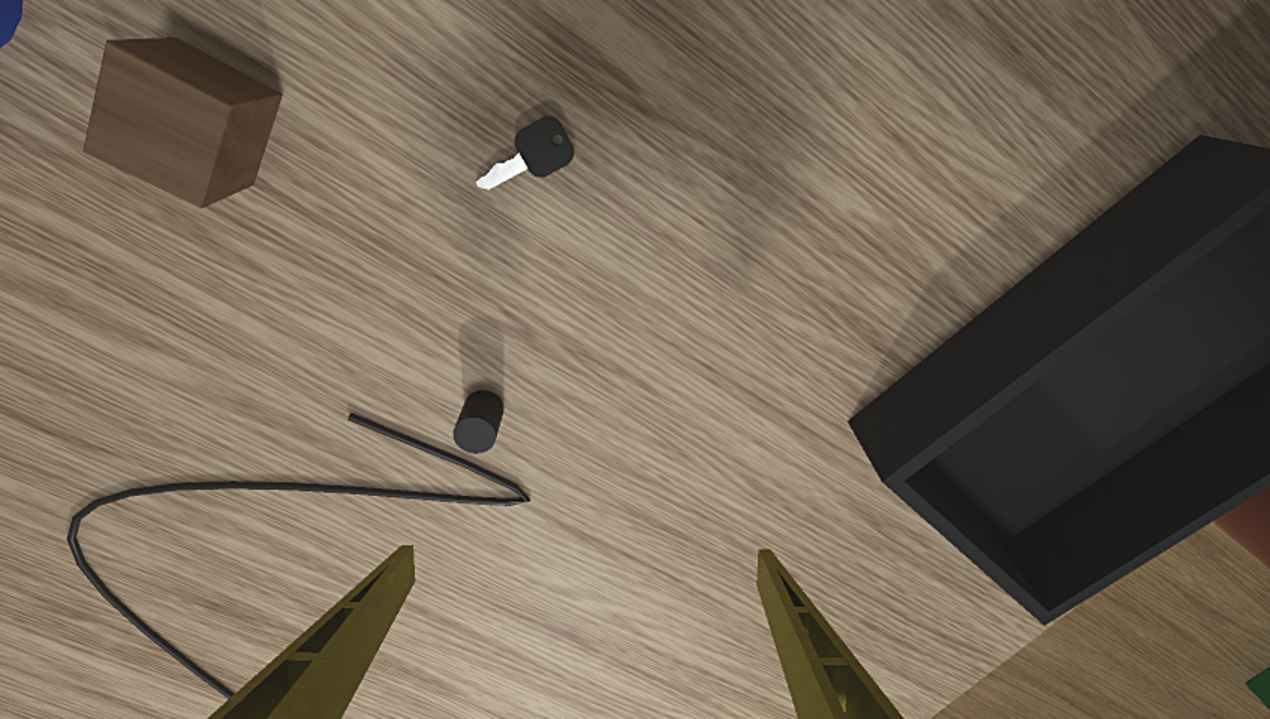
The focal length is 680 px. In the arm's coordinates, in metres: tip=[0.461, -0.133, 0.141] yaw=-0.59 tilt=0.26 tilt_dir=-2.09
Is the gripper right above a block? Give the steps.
Block: at (180, 119)
Spot straight below the gripper: (599, 340)
Error right in the picture: about -0.129 m
Error up in the picture: about 0.093 m
Picture right, in the arm's axes = (cos(yaw), sin(yaw)) = (cos(-0.59), sin(-0.59)) = (0.831, -0.556)
Picture up, in the arm's axes = (-sin(yaw), cos(yaw)) = (0.556, 0.831)
Move = error right * picture right + error up * picture up = -0.129 * (0.831, -0.556) + 0.093 * (0.556, 0.831) = (-0.055, 0.149) m
New position = tip + move = (0.461, -0.133) + (-0.055, 0.149) = (0.406, 0.016) m
Distance to move = sqrt((-0.055)^2 + 0.149^2) = 0.159 m
Lined up (within 0.02 m)? 0.159 >= 0.02, so no
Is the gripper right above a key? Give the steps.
Key: at (533, 153)
Spot straight below the gripper: (599, 340)
Error right in the picture: about -0.023 m
Error up in the picture: about 0.078 m
Picture right, in the arm's axes = (cos(yaw), sin(yaw)) = (cos(-0.59), sin(-0.59)) = (0.831, -0.556)
Picture up, in the arm's axes = (-sin(yaw), cos(yaw)) = (0.556, 0.831)
Move = error right * picture right + error up * picture up = -0.023 * (0.831, -0.556) + 0.078 * (0.556, 0.831) = (0.024, 0.078) m
New position = tip + move = (0.461, -0.133) + (0.024, 0.078) = (0.485, -0.055) m
Distance to move = sqrt(0.024^2 + 0.078^2) = 0.082 m
Lined up (within 0.02 m)? 0.082 >= 0.02, so no
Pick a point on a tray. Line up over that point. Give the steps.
Tray: at (1114, 406)
Spot straight below the gripper: (599, 340)
Error right in the picture: about 0.234 m
Error up in the picture: about -0.030 m
Picture right, in the arm's axes = (cos(yaw), sin(yaw)) = (cos(-0.59), sin(-0.59)) = (0.831, -0.556)
Picture up, in the arm's axes = (-sin(yaw), cos(yaw)) = (0.556, 0.831)
Move = error right * picture right + error up * picture up = 0.234 * (0.831, -0.556) + (-0.030) * (0.556, 0.831) = (0.178, -0.155) m
New position = tip + move = (0.461, -0.133) + (0.178, -0.155) = (0.639, -0.288) m
Distance to move = sqrt(0.178^2 + (-0.155)^2) = 0.236 m
Lined up to begin with (within 0.02 m)? 0.236 >= 0.02, so no
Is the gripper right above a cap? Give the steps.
Cap: at (478, 421)
Spot straight below the gripper: (599, 340)
Error right in the picture: about -0.049 m
Error up in the picture: about -0.027 m
Picture right, in the arm's axes = (cos(yaw), sin(yaw)) = (cos(-0.59), sin(-0.59)) = (0.831, -0.556)
Picture up, in the arm's axes = (-sin(yaw), cos(yaw)) = (0.556, 0.831)
Move = error right * picture right + error up * picture up = -0.049 * (0.831, -0.556) + (-0.027) * (0.556, 0.831) = (-0.056, 0.005) m
New position = tip + move = (0.461, -0.133) + (-0.056, 0.005) = (0.405, -0.128) m
Distance to move = sqrt((-0.056)^2 + 0.005^2) = 0.056 m
Lined up (within 0.02 m)? 0.056 >= 0.02, so no
